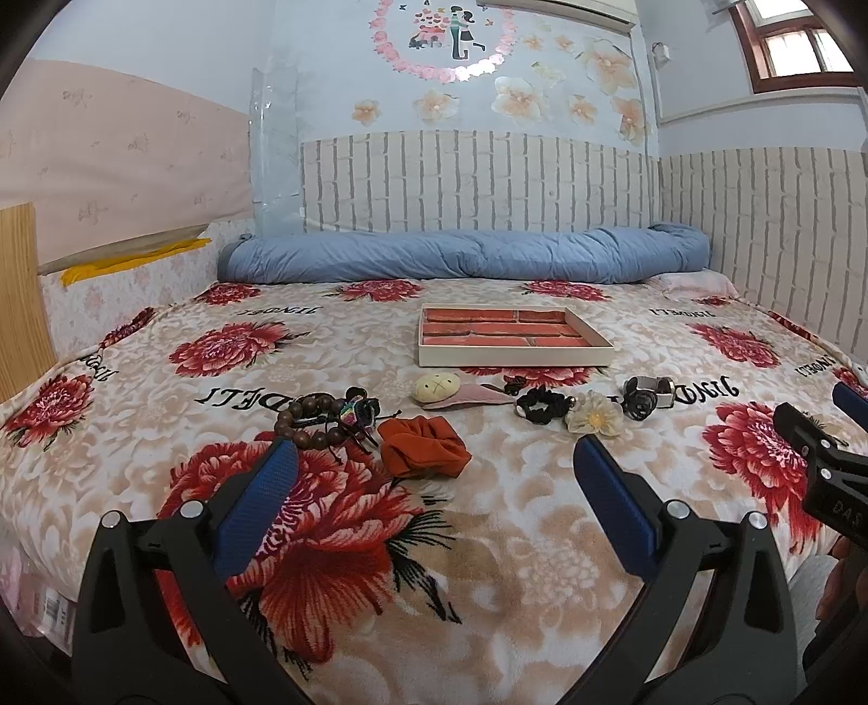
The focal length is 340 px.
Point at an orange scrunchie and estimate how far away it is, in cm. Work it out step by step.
Pixel: (417, 446)
Edge pixels: (381, 446), (464, 446)
Size in pixels = 464 - 381 = 83 px
True size ≈ 7.0 cm
Distance = focal length × true size / size in pixels = 340 × 7.0 / 83 = 28.7 cm
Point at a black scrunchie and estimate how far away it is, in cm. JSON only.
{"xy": [556, 402], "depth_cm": 39.0}
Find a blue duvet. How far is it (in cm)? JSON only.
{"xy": [601, 255], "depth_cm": 108.5}
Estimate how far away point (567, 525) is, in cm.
22.4
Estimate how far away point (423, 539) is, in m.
0.224
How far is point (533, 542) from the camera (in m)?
0.214
